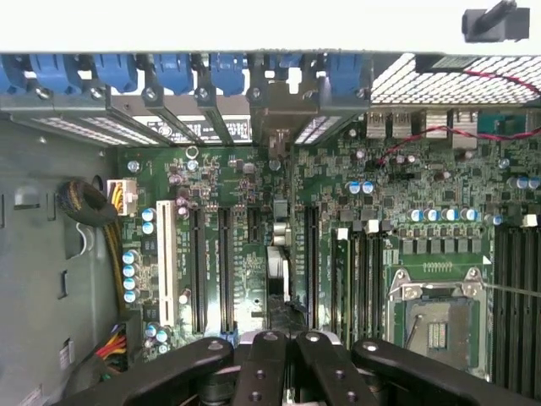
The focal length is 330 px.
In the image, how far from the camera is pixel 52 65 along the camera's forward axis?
0.112 metres

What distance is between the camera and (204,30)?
87 mm

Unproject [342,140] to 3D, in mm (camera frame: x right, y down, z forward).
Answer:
(53, -48, 240)

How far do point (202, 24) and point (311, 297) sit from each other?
0.649 ft

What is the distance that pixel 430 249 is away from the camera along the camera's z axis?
0.240 m

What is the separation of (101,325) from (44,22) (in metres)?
0.191

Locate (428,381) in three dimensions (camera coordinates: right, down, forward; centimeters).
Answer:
(4.0, 4.4, 8.4)

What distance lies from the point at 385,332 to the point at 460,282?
0.067 metres

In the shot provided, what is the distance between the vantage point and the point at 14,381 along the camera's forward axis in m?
0.143

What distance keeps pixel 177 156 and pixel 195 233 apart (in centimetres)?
5.6

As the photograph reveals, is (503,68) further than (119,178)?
No

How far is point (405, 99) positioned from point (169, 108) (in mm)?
137

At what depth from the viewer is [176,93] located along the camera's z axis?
123 millimetres

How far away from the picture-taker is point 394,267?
0.806ft

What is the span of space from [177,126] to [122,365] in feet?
0.528

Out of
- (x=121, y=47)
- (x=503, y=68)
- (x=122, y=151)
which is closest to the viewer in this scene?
(x=121, y=47)

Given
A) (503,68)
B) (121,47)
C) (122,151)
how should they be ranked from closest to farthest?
(121,47) < (503,68) < (122,151)

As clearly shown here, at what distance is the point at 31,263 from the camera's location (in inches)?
6.09

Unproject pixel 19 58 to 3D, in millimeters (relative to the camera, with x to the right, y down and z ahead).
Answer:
(-88, -52, 116)

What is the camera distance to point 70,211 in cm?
17.3

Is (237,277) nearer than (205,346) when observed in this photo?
No

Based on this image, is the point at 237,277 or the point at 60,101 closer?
the point at 60,101

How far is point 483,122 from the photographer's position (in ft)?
0.770
